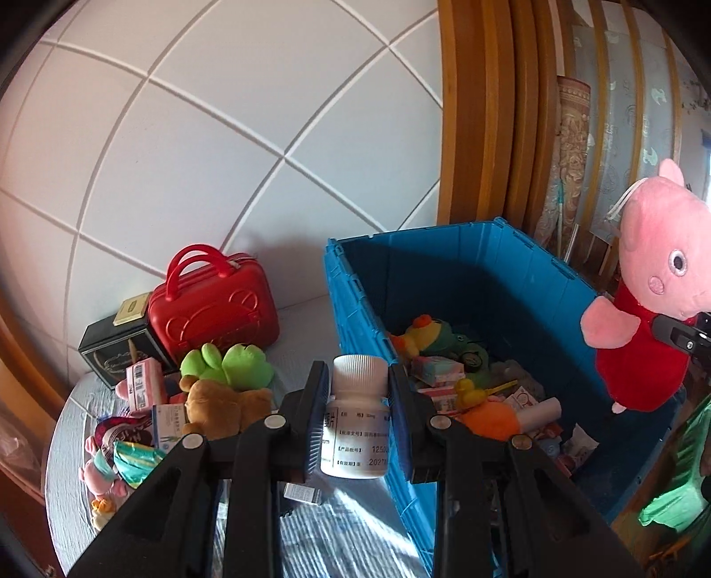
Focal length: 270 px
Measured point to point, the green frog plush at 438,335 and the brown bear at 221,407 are 17.5 inches apart.
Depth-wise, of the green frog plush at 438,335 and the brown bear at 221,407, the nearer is the brown bear.
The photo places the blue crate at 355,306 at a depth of 13.5 inches.
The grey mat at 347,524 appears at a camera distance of 13.9 inches.
